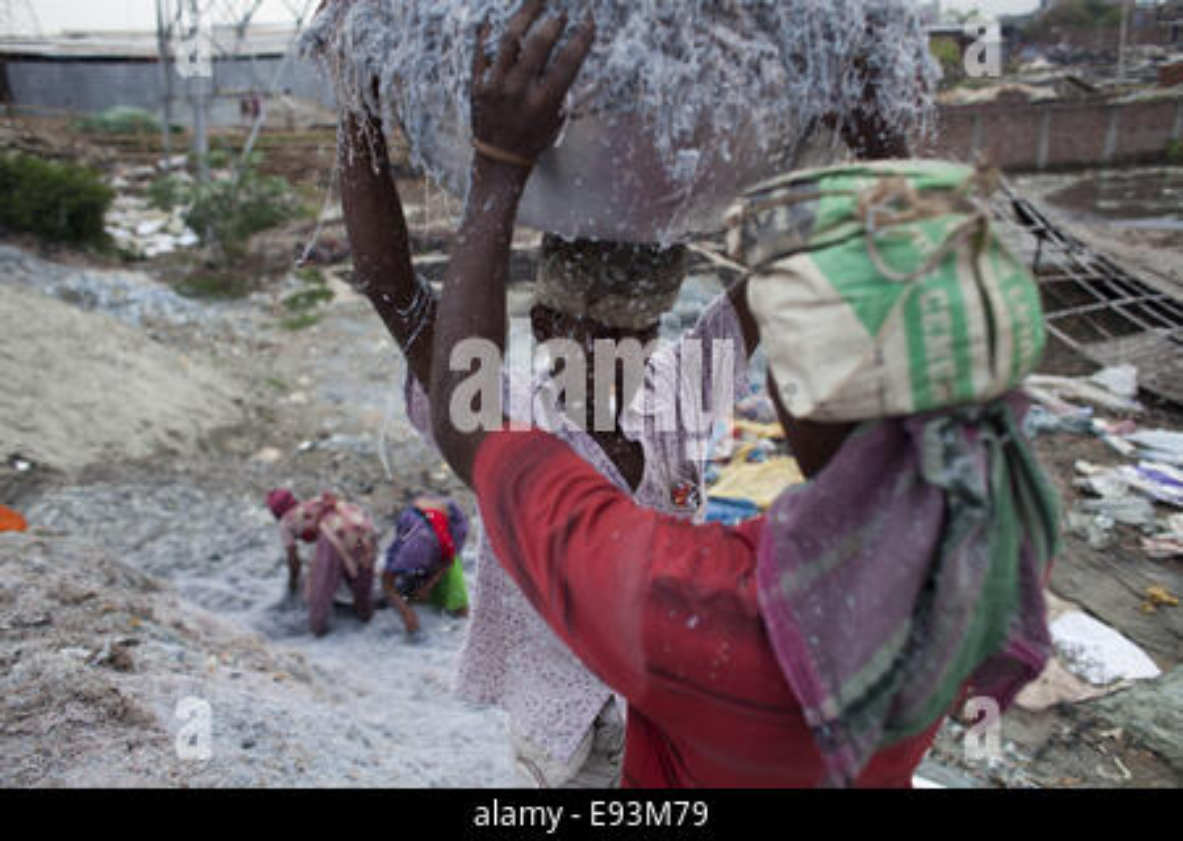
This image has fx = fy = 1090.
| the red garment at 658,621 distance from lens | 93.4 cm |
